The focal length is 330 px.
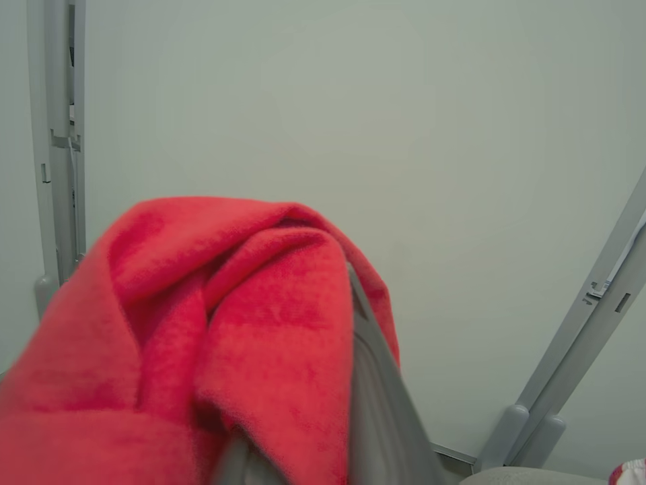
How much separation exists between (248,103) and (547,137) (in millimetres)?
473

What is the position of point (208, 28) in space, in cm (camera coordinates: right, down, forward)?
(-18.9, -35.5, 53.4)

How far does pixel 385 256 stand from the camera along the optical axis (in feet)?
1.957

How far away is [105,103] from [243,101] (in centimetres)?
29.1

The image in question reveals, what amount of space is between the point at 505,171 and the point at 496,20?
211 millimetres

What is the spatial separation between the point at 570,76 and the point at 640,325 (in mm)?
413

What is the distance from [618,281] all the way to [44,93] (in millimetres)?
1000

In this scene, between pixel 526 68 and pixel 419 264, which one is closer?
pixel 526 68

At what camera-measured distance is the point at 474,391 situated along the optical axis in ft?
2.067

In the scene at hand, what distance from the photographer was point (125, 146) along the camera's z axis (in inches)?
25.33

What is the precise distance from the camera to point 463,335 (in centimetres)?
60.5

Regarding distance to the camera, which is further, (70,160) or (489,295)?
(70,160)

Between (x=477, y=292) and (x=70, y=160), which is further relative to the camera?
(x=70, y=160)

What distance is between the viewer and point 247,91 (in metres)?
0.555

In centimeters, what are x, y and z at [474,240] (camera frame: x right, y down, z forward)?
(25.3, -0.4, 55.6)

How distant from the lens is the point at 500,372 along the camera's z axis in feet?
1.996

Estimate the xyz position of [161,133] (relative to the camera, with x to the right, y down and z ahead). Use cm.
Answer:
(-30.7, -20.7, 61.6)

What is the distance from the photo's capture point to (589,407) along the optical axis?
590 millimetres

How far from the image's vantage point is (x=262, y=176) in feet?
1.970

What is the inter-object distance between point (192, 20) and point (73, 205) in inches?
18.25

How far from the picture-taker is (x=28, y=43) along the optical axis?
1.583 ft
